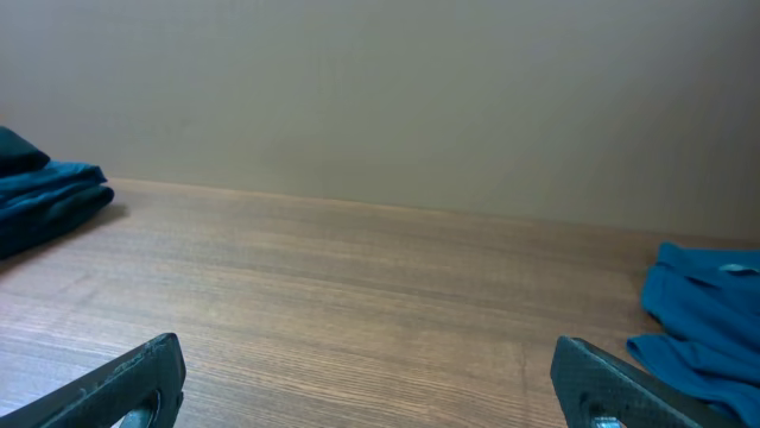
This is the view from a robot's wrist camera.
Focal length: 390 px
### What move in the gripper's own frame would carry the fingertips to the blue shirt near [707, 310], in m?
0.320 meters right, 0.170 meters down and 0.229 meters forward

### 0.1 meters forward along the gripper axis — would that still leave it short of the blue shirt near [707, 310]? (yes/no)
yes

